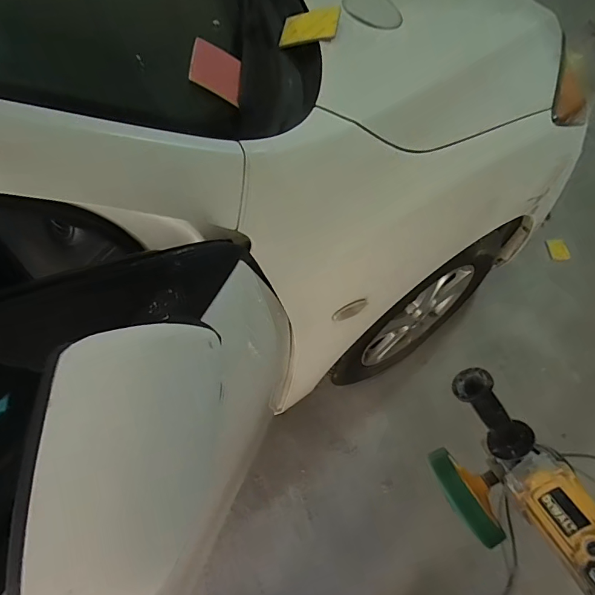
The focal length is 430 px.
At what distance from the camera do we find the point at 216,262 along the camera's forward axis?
21.49 inches

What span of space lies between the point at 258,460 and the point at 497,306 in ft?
3.67

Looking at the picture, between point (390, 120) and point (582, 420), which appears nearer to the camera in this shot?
point (390, 120)

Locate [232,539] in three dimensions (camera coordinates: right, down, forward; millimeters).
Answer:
(-180, 668, 1192)

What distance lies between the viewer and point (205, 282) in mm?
531

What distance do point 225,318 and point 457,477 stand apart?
409 millimetres

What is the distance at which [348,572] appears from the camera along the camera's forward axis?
46.80 inches

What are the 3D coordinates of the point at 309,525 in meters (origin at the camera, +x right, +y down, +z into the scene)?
(0.034, 0.655, 1.236)

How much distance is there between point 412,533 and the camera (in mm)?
1237

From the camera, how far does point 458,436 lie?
1371 millimetres

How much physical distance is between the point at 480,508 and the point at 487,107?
0.79 m

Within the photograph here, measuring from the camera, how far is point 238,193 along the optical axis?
1.782 ft

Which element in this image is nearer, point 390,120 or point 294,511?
point 390,120

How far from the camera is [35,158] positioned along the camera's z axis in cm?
46.1

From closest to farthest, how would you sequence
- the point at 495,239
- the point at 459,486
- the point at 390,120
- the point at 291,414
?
the point at 459,486
the point at 390,120
the point at 495,239
the point at 291,414

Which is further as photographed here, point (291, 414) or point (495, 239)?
point (291, 414)

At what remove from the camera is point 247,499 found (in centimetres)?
124.2

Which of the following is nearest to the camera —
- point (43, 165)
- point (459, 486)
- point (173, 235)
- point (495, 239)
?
point (43, 165)

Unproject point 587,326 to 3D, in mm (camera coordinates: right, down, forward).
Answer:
(1152, 114, 1712)

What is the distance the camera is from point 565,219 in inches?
66.76

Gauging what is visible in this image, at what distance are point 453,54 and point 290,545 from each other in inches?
50.52

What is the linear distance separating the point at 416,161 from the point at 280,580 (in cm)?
112.3

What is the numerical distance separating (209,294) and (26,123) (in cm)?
26.5
